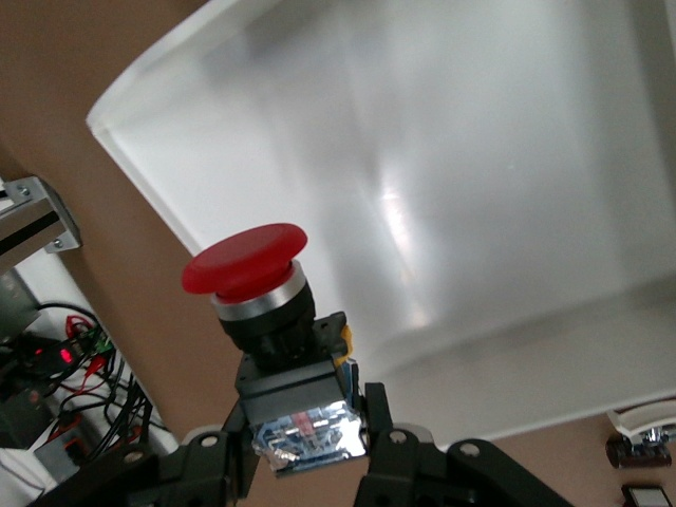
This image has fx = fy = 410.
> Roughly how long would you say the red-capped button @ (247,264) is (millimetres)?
That's around 37 mm.
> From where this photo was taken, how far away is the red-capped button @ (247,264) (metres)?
I'd estimate 0.112 m.
